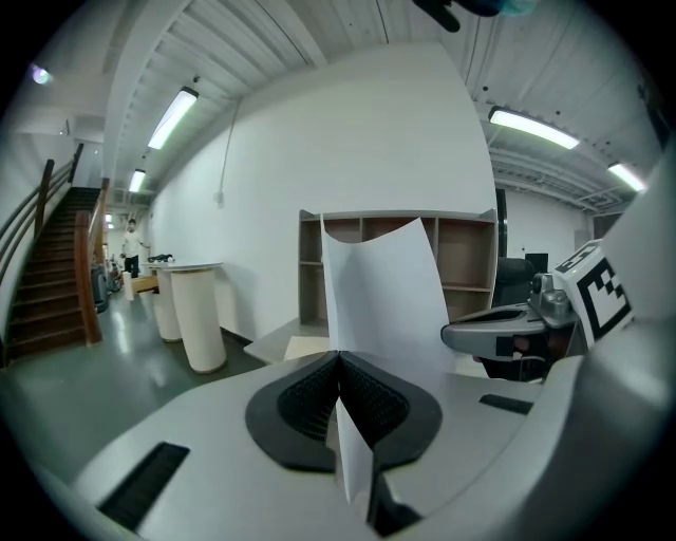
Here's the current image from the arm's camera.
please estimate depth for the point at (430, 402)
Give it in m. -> Approximately 0.046 m
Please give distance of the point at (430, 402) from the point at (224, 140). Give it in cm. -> Approximately 215.4 cm
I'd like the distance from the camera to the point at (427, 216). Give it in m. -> Approximately 0.564 m
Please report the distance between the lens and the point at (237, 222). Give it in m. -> Approximately 1.129 m
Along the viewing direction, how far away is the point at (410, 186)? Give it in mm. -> Approximately 684 mm
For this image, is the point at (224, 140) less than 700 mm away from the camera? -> No
